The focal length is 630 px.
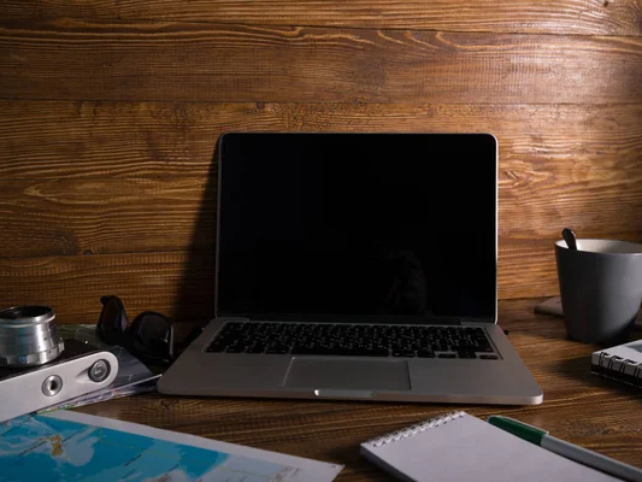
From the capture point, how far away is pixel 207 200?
1046 mm

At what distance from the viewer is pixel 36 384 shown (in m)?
0.66

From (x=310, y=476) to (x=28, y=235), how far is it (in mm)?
681

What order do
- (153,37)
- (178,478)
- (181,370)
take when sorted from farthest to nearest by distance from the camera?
1. (153,37)
2. (181,370)
3. (178,478)

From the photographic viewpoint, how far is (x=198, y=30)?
3.30 feet

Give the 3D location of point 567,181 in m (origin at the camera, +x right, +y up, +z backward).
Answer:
(0.44, 0.11, -1.13)

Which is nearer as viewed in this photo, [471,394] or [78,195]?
[471,394]

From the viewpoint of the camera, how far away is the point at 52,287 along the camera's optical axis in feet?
3.35

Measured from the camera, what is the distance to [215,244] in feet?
3.47

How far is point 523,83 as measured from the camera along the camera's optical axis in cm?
109

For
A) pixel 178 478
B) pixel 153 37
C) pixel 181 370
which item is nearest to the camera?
pixel 178 478

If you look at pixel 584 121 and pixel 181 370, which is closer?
pixel 181 370

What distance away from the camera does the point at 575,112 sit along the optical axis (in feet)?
3.64

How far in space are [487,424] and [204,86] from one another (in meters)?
0.69

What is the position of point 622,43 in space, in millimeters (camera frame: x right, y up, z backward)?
(531, 348, -1108)

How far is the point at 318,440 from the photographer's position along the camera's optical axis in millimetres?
625

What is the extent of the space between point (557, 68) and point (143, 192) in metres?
0.74

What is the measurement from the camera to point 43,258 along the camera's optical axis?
39.9 inches

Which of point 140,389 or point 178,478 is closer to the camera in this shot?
point 178,478

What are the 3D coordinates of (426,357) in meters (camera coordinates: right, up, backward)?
(0.14, -0.15, -0.81)

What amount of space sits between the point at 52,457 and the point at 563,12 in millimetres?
1025

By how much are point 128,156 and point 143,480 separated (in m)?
0.61

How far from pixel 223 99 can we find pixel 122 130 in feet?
0.56
